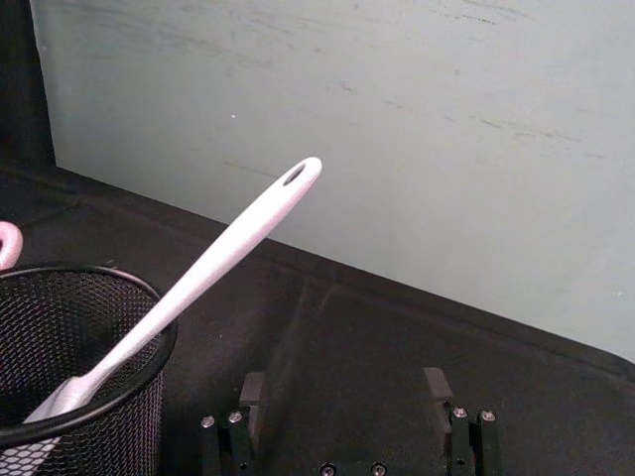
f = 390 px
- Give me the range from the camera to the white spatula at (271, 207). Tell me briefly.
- 13.8 centimeters from the camera.
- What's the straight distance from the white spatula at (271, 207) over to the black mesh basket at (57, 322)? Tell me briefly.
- My estimate is 12.5 centimeters.
